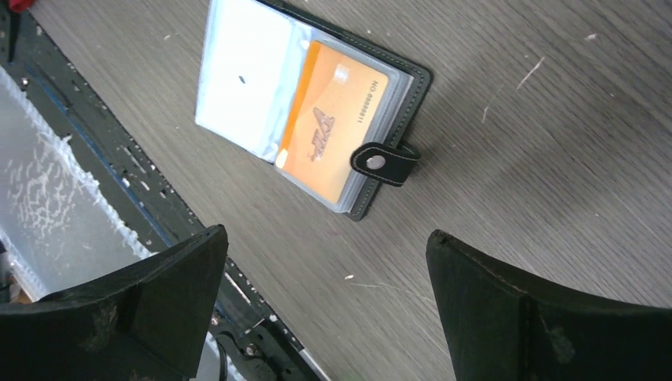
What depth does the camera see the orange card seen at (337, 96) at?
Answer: 19.7 centimeters.
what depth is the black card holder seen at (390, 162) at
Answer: 17.8 centimeters.
